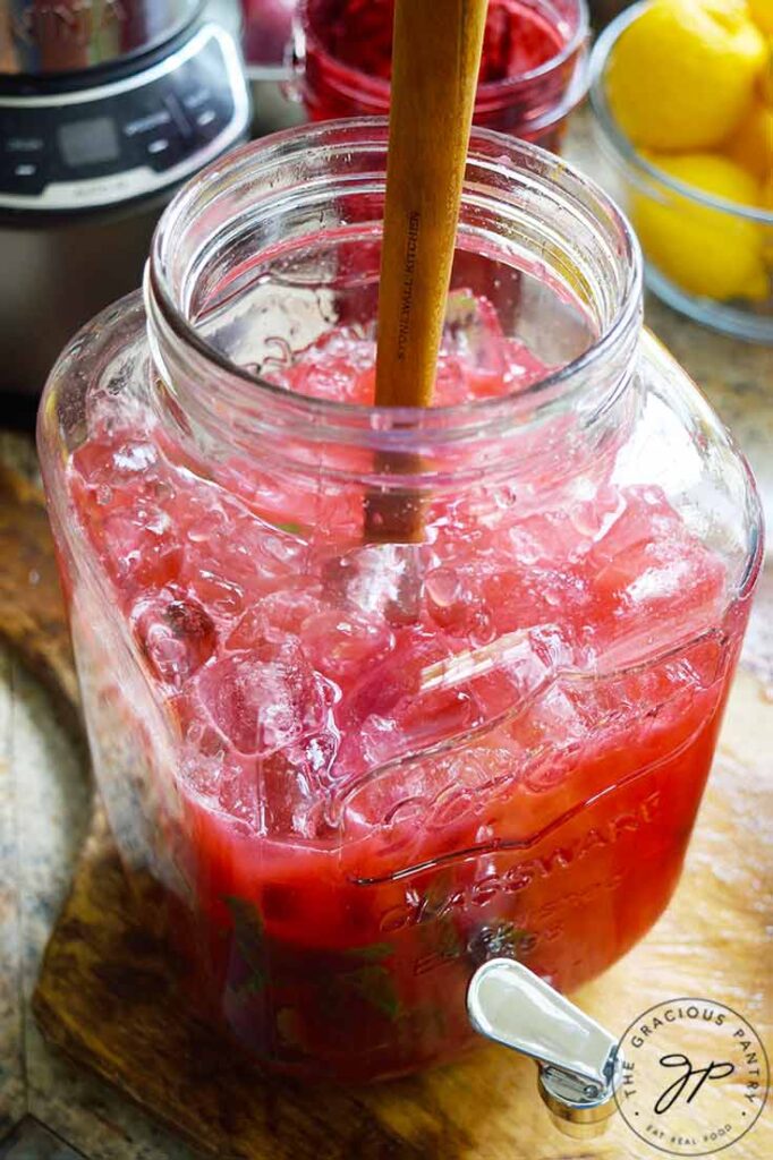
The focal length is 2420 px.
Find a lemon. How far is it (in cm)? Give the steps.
Pixel: (704, 230)
Edges: (663, 155), (738, 297)
Size in pixels = sqrt((738 - 663)**2 + (297 - 155)**2) = 161 px
Physical size ~ 5.7 cm
Depth = focal length * physical size / size in pixels = 2420 * 5.7 / 161 = 85.7 cm
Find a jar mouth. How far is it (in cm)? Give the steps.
Pixel: (372, 138)
Edges: (149, 259), (639, 288)
Size in pixels = sqrt((639 - 149)**2 + (288 - 259)**2) = 491 px
Physical size ~ 11.7 cm
Depth = focal length * physical size / size in pixels = 2420 * 11.7 / 491 = 57.7 cm
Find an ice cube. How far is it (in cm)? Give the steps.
Pixel: (263, 697)
Edges: (198, 693), (326, 699)
Size in pixels = sqrt((326 - 198)**2 + (699 - 693)**2) = 128 px
Physical size ~ 3.0 cm
Depth = focal length * physical size / size in pixels = 2420 * 3.0 / 128 = 56.7 cm
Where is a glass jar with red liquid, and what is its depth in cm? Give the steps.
Pixel: (359, 649)
Edges: (367, 121), (416, 1067)
Size in pixels = sqrt((416 - 367)**2 + (1067 - 121)**2) = 947 px
Physical size ~ 22.9 cm
Depth = focal length * physical size / size in pixels = 2420 * 22.9 / 947 = 58.5 cm
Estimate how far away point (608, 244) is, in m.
0.584
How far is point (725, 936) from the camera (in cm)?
68.2
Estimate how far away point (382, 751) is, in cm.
55.6
